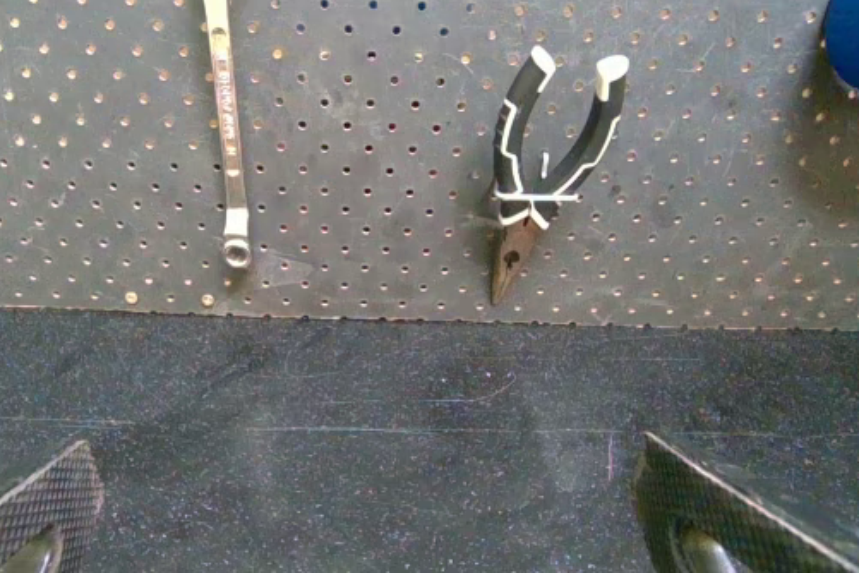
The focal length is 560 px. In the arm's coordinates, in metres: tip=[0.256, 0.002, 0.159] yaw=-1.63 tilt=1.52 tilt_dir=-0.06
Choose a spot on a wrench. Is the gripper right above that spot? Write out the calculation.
Wrench: pixel (223, 110)
Going straight down, the gripper lands: below the picture
Gap right in the picture ≈ -0.086 m
Gap up in the picture ≈ 0.234 m
Picture right, in the arm's axes = (cos(yaw), sin(yaw)) = (cos(-1.63), sin(-1.63)) = (-0.059, -0.998)
Picture up, in the arm's axes = (-sin(yaw), cos(yaw)) = (0.998, -0.059)
Move = gap right * picture right + gap up * picture up = -0.086 * (-0.059, -0.998) + 0.234 * (0.998, -0.059) = (0.239, 0.072) m
New position = tip + move = (0.256, 0.002) + (0.239, 0.072) = (0.495, 0.074) m
Distance to move = sqrt(0.239^2 + 0.072^2) = 0.250 m
Lined up (within 0.02 m)? 0.250 >= 0.02, so no
